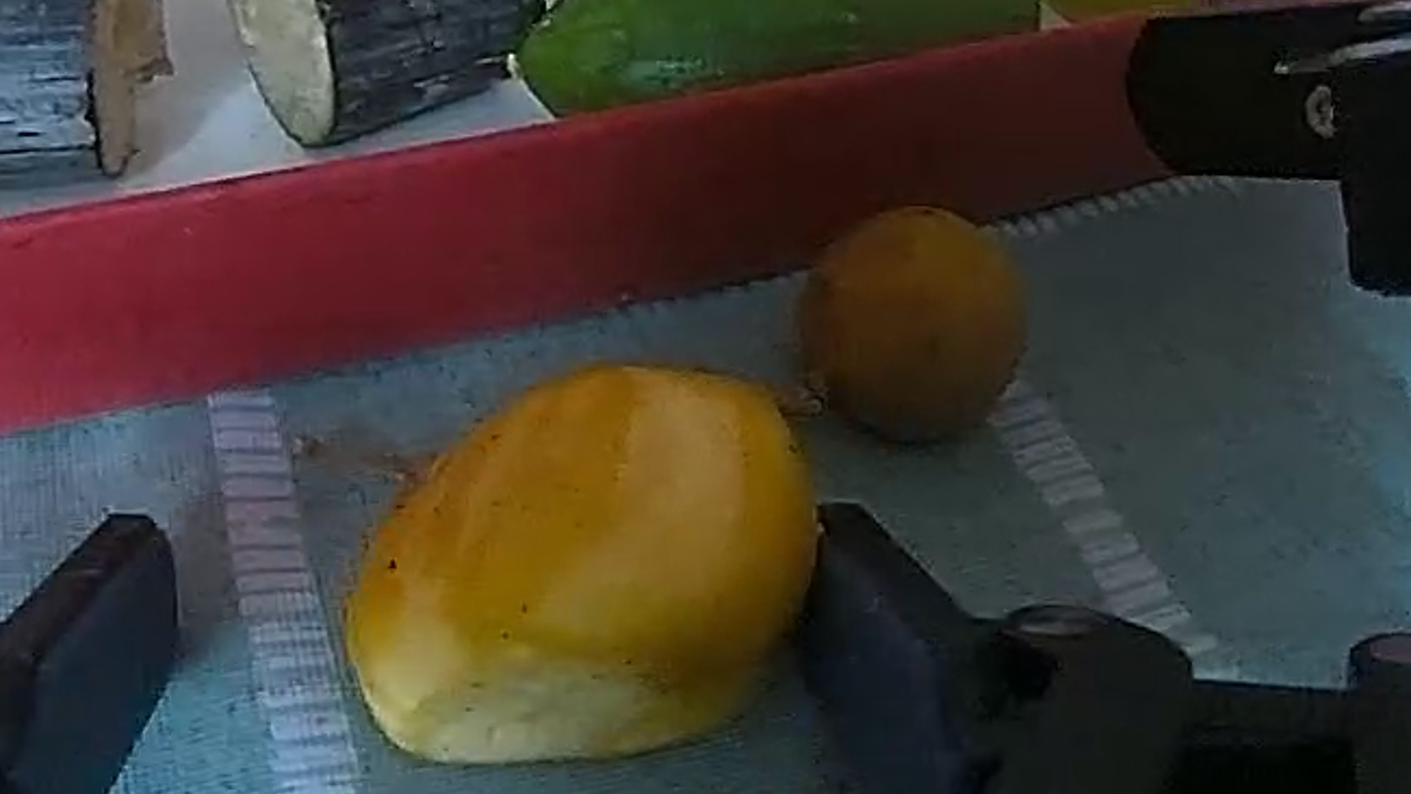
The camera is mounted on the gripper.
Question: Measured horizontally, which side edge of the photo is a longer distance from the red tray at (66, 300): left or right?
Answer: right

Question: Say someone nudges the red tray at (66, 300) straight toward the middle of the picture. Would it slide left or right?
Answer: right

